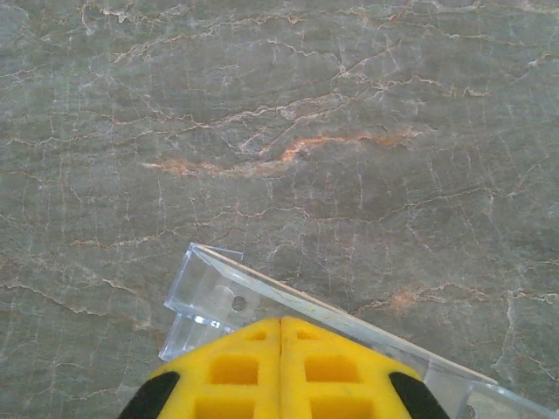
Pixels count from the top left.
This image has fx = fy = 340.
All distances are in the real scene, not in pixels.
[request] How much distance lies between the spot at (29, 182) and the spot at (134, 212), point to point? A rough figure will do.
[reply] Between the spot at (29, 182) and the spot at (134, 212), the distance is 8 centimeters.
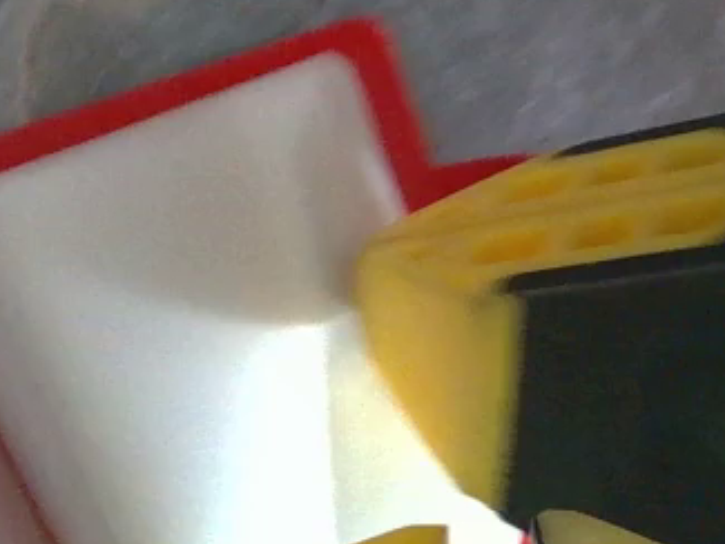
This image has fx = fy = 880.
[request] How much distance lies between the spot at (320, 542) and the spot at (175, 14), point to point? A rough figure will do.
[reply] Between the spot at (320, 542) and the spot at (175, 14), the distance is 8 centimeters.
